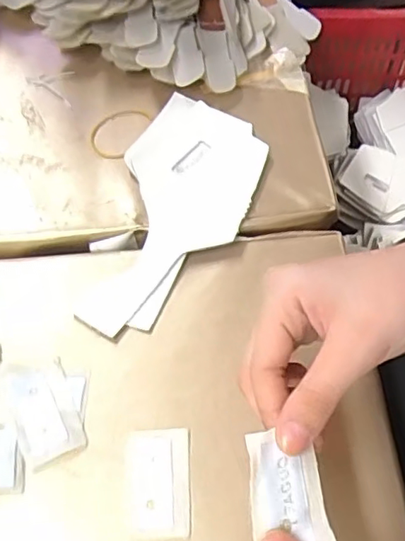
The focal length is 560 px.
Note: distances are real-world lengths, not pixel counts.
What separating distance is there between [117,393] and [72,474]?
50 millimetres

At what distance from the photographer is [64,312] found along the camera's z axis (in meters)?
0.359

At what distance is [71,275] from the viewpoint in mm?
374

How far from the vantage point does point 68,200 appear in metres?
0.393

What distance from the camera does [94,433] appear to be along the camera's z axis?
32.4 cm

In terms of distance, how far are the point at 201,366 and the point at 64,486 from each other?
3.98 inches

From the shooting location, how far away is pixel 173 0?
41.7 cm

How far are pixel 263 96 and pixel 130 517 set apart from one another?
12.37 inches

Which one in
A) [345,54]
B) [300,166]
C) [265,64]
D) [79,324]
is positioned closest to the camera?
[79,324]

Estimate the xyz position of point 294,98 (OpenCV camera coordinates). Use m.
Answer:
(0.072, -0.135, 0.441)

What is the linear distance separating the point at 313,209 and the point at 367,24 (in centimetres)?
50.0

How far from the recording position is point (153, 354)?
345 millimetres

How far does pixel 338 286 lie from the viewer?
0.254 meters

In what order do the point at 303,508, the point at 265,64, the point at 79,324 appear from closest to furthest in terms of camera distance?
1. the point at 303,508
2. the point at 79,324
3. the point at 265,64

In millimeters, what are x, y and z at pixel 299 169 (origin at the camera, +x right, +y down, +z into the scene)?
(70, -74, 408)

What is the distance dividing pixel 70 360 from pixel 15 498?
81mm

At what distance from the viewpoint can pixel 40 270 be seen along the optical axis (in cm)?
37.8

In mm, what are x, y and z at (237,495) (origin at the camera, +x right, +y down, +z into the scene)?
(19, 122, 310)

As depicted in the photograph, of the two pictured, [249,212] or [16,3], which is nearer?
[249,212]

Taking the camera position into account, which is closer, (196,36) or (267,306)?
(267,306)

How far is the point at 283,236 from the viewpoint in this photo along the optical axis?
1.270 ft

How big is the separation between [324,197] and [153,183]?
0.121 m

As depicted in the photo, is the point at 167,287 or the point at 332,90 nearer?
the point at 167,287
